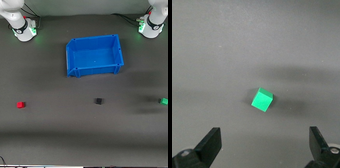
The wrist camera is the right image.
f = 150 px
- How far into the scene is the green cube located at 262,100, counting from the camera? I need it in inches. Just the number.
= 12.8
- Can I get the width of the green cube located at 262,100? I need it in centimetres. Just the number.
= 3.8
